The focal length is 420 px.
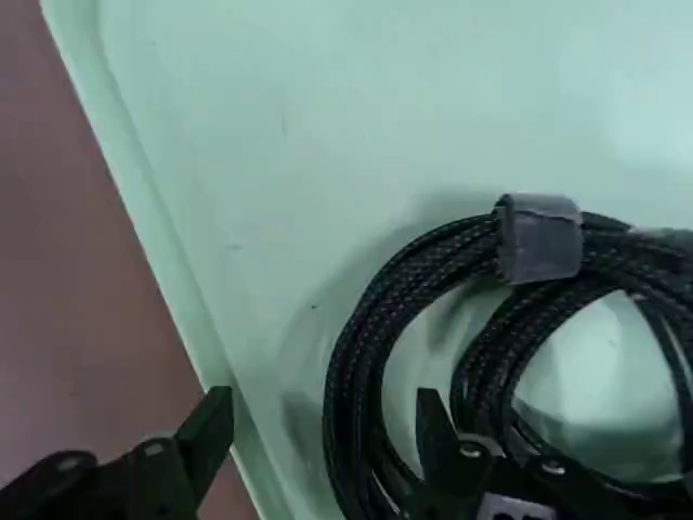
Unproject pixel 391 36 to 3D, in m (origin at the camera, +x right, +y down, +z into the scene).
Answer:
(0.014, -0.077, 0.139)

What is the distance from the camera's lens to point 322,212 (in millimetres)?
155

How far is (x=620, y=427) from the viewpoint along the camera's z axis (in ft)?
0.54

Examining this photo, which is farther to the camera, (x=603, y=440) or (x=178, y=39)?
(x=603, y=440)

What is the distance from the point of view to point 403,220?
6.11 inches

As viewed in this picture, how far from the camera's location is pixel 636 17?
136mm

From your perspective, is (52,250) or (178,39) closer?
(178,39)

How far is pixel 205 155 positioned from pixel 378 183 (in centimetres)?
6.3

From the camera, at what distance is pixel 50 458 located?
0.10m

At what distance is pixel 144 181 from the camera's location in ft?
0.50

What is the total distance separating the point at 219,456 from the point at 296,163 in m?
0.10

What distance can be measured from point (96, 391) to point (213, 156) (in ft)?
0.37

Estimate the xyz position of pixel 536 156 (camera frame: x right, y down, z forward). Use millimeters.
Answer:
(67, -39, 148)

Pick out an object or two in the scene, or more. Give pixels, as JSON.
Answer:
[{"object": "braided cable", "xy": [433, 281]}]

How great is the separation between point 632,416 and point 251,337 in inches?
6.02

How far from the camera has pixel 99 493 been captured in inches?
3.74

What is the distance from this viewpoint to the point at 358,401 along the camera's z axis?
0.15 metres

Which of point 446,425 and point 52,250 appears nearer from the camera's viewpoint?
point 446,425
